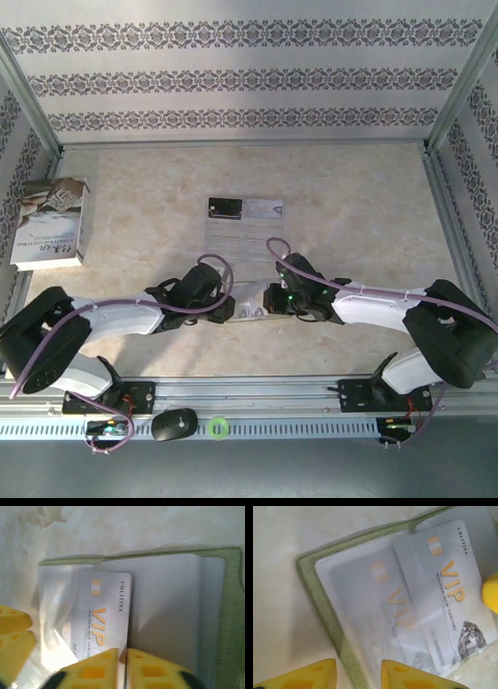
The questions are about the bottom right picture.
1. The silvery-white VIP credit card at [446, 589] is the target. How far do I shift sideways and vertically to align in centimeters? No need to be exact. Number only. Positive means right and up.
6, 3
2. Are you pointing at the card holder at [326, 622] closely enough that the miss is under 4 cm?
Yes
3. Estimate the camera's range to the card holder at [326, 622]. Measure in centimeters. No need to be exact. Number only.
10
